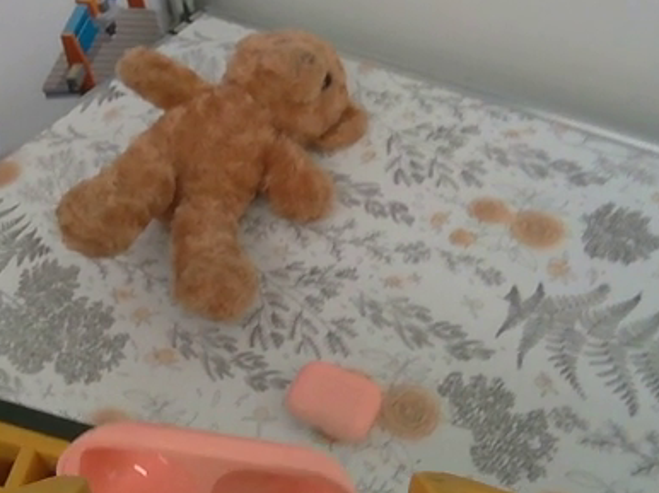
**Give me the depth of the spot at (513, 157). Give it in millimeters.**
I'd say 615mm.

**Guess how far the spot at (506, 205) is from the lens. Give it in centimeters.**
57.8cm or so.

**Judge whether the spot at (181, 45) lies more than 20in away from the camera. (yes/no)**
yes

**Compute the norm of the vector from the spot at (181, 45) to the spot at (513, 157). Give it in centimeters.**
The distance is about 40.9cm.

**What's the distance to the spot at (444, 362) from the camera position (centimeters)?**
48.0cm.

